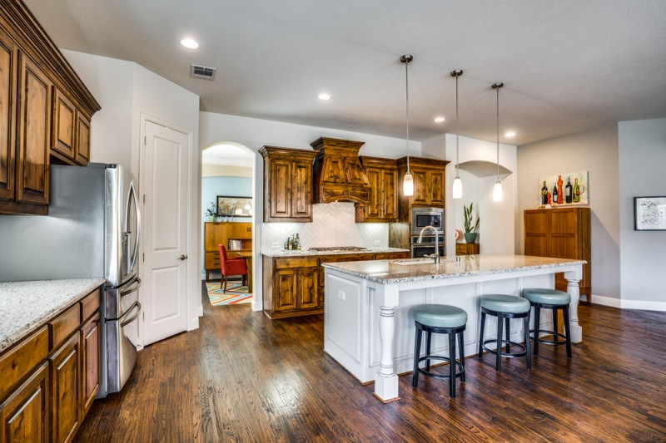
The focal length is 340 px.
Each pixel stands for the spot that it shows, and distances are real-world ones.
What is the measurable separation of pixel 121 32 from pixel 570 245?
670 cm

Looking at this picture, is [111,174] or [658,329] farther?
[658,329]

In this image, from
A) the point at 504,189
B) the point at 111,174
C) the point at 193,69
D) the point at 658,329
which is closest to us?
the point at 111,174

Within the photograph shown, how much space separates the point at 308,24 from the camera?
281 centimetres

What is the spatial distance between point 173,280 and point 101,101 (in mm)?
2015

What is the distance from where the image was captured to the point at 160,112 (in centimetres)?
377

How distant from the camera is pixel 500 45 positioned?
3107 millimetres

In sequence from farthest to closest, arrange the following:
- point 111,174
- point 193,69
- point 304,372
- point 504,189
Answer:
point 504,189 → point 193,69 → point 304,372 → point 111,174

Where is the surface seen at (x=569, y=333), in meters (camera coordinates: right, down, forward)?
(2.49, 1.18, 3.56)

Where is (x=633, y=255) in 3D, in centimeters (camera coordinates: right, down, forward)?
(478, 54, 540)

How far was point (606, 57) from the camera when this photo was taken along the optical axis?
3326 millimetres

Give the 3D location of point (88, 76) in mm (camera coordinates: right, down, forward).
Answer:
(-2386, -1414, 3314)

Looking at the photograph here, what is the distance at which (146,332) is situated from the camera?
3607mm

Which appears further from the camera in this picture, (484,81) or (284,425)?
(484,81)

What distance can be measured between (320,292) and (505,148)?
16.0 ft

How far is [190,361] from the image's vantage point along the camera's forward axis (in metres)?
3.23

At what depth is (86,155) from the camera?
3.14 metres

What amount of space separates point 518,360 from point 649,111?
4373 mm

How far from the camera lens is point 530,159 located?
6.75 meters

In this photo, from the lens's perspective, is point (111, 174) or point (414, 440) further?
point (111, 174)

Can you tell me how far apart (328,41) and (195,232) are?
2758 mm

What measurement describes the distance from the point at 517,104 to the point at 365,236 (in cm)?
308

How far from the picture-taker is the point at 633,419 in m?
2.30
